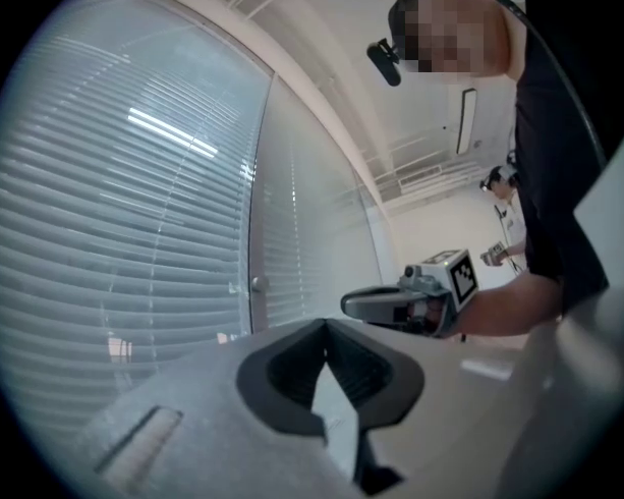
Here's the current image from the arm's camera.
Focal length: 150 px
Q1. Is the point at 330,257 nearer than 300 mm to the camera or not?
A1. No.

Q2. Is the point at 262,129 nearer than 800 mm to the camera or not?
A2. Yes.

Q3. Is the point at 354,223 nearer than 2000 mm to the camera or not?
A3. Yes.

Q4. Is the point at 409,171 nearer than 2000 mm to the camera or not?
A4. No.

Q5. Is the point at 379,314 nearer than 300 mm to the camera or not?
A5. Yes.

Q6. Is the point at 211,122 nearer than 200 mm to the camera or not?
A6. No.

